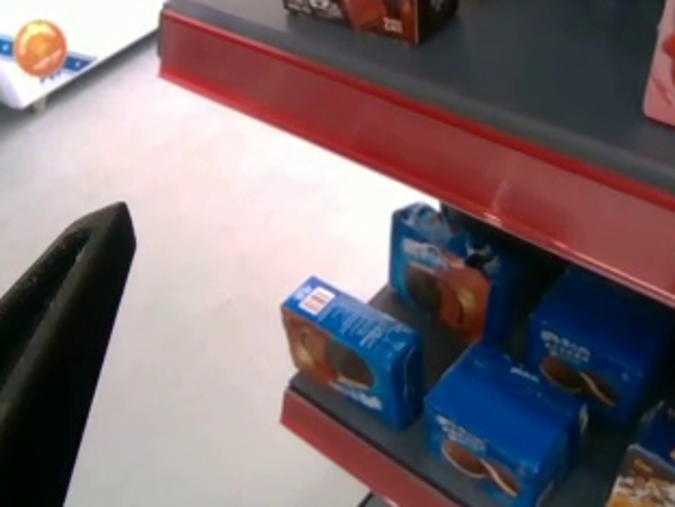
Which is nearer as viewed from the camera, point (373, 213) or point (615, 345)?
point (615, 345)

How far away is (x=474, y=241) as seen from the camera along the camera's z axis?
65.8 cm

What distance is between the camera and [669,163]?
0.281 m

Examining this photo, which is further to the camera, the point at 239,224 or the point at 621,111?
the point at 239,224

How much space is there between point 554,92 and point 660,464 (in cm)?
27.7

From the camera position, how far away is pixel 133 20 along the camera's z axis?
2180 mm

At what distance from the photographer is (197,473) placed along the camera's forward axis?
3.946ft

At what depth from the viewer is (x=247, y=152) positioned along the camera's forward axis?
5.744 ft

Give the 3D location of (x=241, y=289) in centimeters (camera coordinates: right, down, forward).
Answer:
(-19.1, 7.4, 146.8)

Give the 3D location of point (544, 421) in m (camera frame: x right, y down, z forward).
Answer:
(0.169, 0.135, 0.560)

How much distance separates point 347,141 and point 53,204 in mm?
1518

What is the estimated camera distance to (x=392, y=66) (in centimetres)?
35.7

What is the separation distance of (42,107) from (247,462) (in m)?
1.304

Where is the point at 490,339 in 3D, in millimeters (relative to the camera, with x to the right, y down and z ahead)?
(155, 85, 694)

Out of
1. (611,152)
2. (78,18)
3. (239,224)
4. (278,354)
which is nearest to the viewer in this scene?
(611,152)

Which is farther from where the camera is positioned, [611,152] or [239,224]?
[239,224]

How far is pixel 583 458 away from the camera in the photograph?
2.027 feet

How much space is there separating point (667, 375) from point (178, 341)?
0.988 meters

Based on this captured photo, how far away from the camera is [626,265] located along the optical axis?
0.952 ft

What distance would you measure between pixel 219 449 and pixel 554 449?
0.794 m

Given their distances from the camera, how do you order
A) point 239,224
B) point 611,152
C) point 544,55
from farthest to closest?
point 239,224, point 544,55, point 611,152

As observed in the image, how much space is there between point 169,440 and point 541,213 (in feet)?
3.531

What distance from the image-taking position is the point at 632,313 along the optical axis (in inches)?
24.18
